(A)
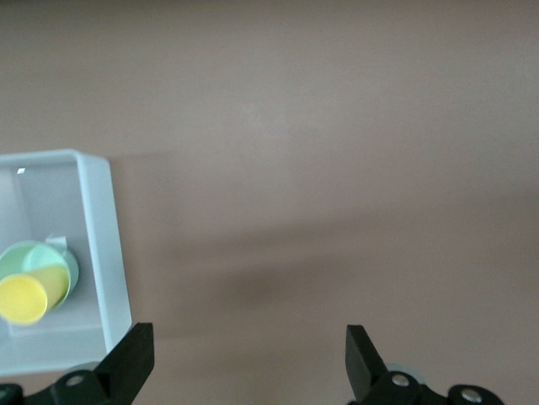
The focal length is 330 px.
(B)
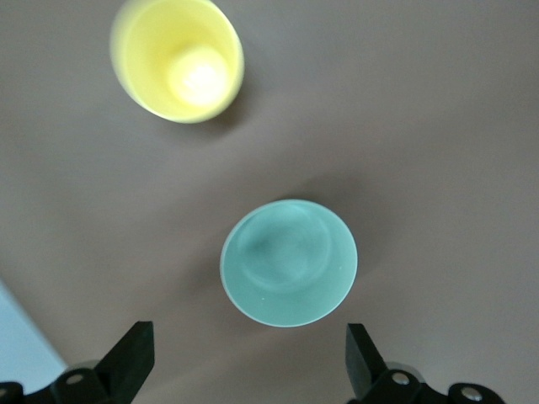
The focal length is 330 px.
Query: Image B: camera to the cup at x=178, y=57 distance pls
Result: Approximately 248 millimeters.
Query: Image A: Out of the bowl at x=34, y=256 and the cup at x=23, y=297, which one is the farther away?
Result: the bowl
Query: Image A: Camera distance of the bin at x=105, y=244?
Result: Somewhere near 511 millimeters.
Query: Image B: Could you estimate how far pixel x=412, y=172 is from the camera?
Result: Looks like 312 millimeters.
